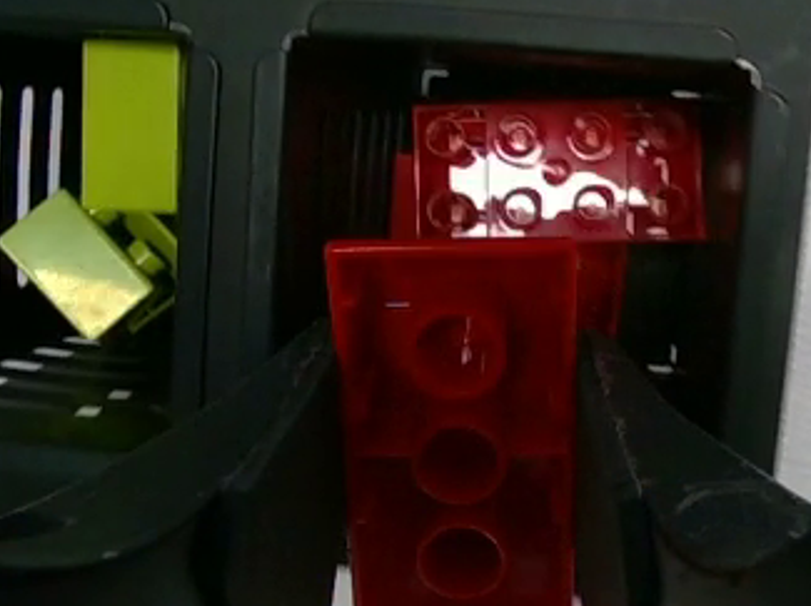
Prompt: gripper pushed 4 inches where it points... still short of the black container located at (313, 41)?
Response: No.

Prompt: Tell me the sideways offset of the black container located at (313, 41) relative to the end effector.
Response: For the black container located at (313, 41): 25 millimetres left.

